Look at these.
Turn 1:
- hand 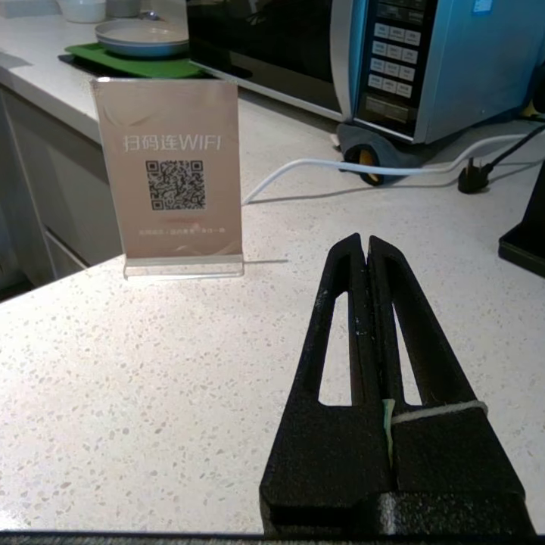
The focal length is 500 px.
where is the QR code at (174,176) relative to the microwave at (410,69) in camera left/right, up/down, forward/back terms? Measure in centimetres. left by 21.7 centimetres, down by 16.4 centimetres and back by 18.9 centimetres
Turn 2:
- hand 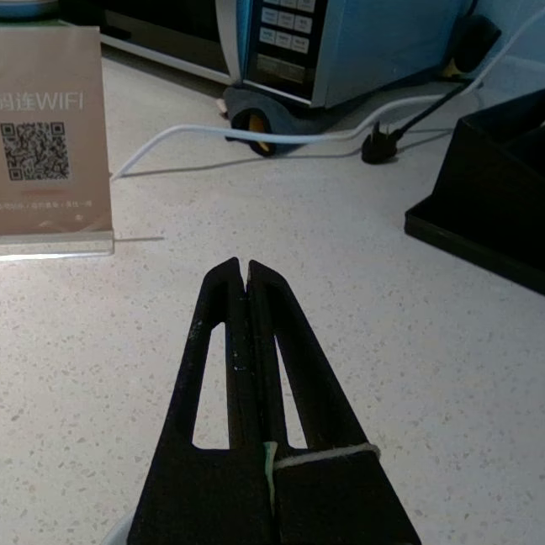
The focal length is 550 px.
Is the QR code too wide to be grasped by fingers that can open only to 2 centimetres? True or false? true
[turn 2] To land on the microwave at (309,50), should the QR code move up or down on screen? up
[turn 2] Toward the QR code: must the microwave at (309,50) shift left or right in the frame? left
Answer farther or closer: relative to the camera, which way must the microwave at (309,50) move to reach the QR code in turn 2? closer
